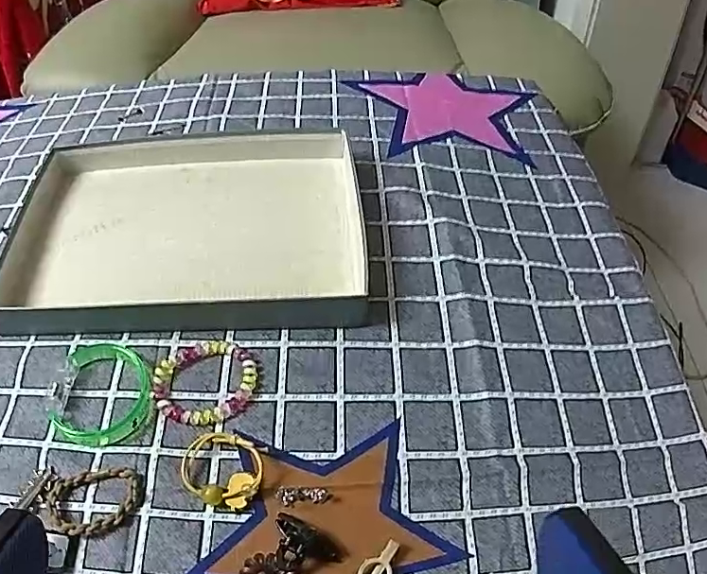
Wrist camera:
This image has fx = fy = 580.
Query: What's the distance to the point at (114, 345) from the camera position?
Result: 38.6 centimeters
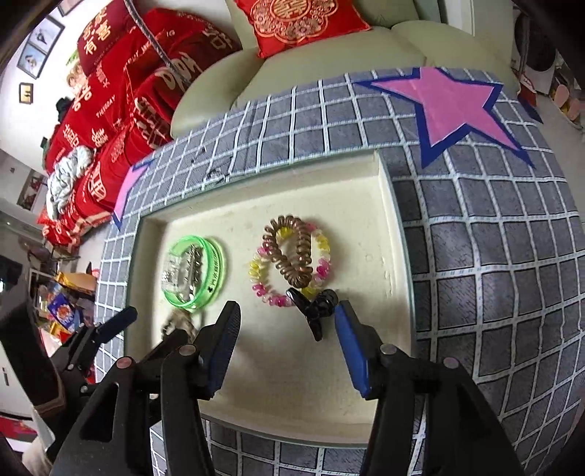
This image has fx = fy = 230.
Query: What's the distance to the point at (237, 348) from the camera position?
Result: 18.0 centimeters
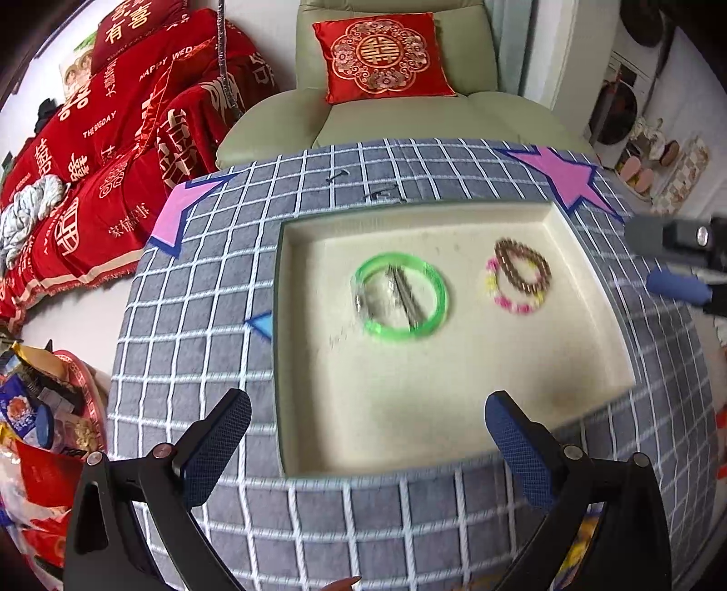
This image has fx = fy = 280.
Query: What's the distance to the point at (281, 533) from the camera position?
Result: 14.8 centimeters
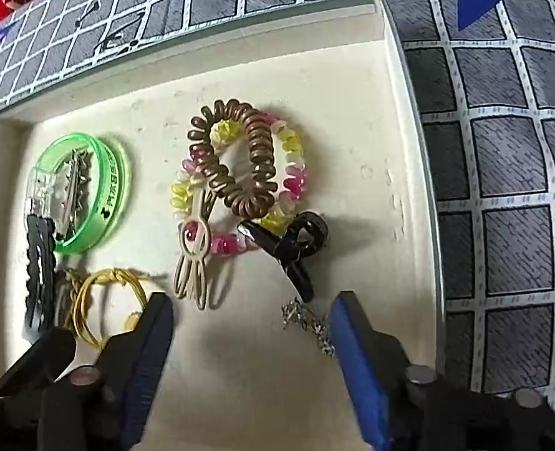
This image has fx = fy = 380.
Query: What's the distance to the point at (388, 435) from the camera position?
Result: 6.8 centimeters
